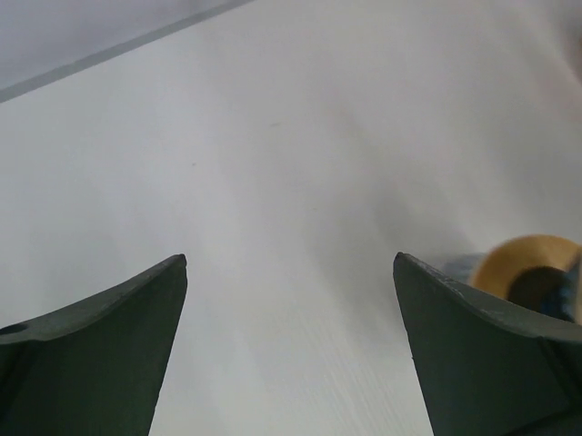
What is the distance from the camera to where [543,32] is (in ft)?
1.461

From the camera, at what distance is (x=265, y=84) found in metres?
0.430

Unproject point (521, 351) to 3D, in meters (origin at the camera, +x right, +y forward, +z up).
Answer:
(0.043, 0.067, -0.025)

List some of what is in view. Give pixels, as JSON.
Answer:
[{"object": "ring", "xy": [532, 271]}]

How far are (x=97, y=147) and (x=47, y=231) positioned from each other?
0.109 meters

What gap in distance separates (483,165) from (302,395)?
1.056ft

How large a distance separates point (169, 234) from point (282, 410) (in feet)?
0.712

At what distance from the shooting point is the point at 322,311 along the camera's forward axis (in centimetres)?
37.2

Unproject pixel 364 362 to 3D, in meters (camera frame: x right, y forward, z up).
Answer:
(0.071, 0.360, -0.145)

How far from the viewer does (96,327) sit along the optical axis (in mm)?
82

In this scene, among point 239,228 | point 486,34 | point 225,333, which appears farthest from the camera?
point 486,34

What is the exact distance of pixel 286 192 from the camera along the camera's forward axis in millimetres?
400

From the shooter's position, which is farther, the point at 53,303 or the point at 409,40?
the point at 409,40

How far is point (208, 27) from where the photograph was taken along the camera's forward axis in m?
0.449

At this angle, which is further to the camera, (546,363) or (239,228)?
(239,228)

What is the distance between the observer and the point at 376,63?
43.6cm

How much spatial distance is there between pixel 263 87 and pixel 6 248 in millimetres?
341

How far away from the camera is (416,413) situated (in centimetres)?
35.0
